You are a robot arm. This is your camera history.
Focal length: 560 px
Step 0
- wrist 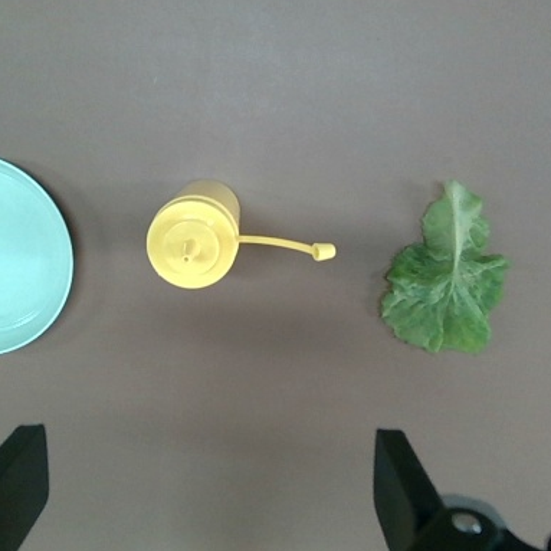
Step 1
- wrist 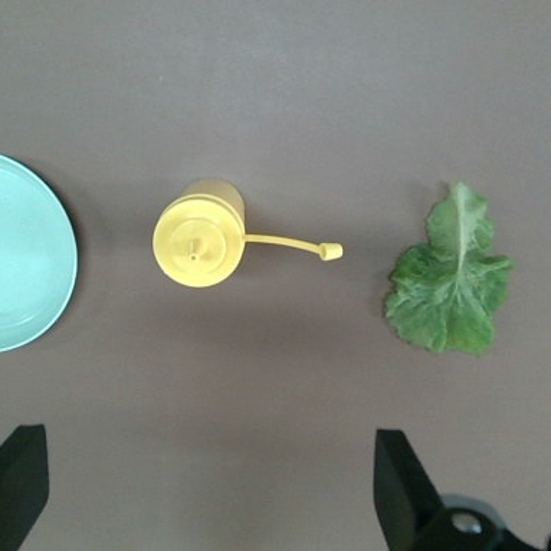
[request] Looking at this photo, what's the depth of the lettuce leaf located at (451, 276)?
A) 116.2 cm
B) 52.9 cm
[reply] B) 52.9 cm
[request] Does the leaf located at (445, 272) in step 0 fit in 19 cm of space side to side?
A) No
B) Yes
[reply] B) Yes
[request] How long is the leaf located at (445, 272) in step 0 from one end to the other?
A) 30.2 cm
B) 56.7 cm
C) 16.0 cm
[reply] C) 16.0 cm
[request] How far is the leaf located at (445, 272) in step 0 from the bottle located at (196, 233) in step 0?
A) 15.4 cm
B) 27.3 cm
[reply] B) 27.3 cm
